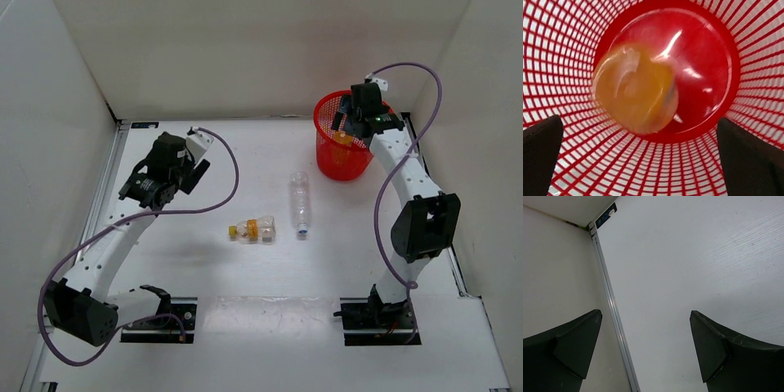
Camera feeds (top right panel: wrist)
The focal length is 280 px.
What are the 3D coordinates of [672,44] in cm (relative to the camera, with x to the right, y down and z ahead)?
(2.2, -6.4, 33.8)

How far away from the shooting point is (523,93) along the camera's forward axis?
21.3cm

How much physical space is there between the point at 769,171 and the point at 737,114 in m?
0.214

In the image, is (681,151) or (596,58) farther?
(596,58)

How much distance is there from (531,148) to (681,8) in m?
0.265

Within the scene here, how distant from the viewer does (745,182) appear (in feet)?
0.343

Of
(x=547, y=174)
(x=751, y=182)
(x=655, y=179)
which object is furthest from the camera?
(x=655, y=179)

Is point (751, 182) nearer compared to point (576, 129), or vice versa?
point (751, 182)

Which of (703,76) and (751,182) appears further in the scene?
(703,76)

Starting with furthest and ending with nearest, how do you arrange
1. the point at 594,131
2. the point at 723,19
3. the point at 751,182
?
1. the point at 723,19
2. the point at 594,131
3. the point at 751,182

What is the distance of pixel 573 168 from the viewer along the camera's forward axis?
0.685 feet

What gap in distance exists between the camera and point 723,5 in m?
0.292

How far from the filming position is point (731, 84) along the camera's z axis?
324 millimetres

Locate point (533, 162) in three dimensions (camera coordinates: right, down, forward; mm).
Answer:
(-49, 26, 115)

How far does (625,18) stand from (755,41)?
14.9 cm

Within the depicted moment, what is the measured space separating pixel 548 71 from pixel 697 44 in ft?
0.570

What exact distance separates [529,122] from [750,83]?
0.211 m

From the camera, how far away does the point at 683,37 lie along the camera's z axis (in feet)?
1.105

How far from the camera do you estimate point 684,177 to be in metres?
0.222

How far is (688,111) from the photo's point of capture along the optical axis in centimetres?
33.2

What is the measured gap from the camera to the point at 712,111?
1.080 ft

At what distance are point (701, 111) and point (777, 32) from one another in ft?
0.416

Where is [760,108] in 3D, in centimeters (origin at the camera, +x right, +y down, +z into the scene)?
(9.5, 0.9, 25.1)
